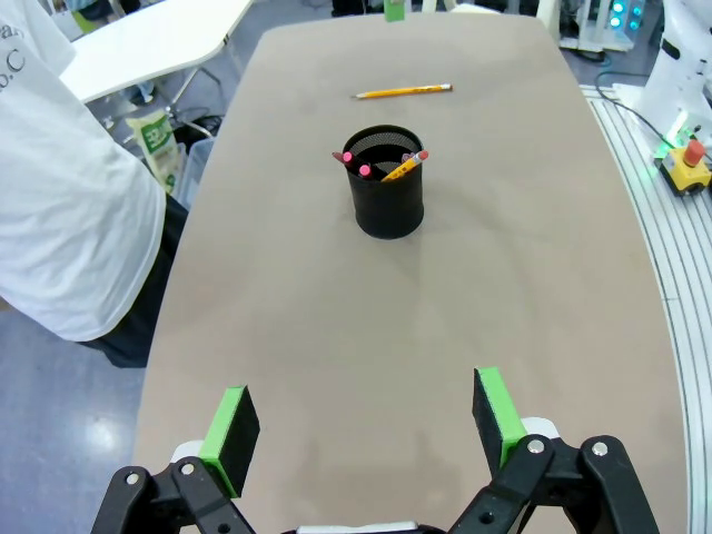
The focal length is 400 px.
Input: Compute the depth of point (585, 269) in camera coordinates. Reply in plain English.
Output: Its depth is about 41.1 centimeters.
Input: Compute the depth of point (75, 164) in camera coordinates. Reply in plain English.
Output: Its depth is about 46.6 centimeters.
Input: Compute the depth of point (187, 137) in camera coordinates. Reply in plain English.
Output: Its depth is about 195.0 centimeters.
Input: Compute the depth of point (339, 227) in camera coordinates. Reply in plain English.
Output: Its depth is about 48.1 centimeters.
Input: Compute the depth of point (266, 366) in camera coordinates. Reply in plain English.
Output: Its depth is about 41.1 centimeters.
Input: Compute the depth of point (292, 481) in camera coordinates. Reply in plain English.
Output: Its depth is about 35.1 centimeters.
